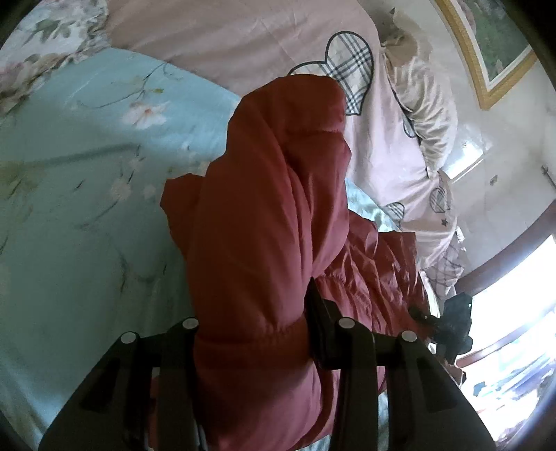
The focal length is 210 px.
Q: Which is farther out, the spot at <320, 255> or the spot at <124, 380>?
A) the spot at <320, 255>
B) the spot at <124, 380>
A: A) the spot at <320, 255>
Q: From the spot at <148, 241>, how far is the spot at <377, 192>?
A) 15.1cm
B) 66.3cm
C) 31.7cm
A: B) 66.3cm
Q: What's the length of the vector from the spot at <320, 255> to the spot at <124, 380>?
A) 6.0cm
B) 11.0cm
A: B) 11.0cm
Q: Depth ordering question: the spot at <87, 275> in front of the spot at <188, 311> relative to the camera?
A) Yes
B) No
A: A) Yes
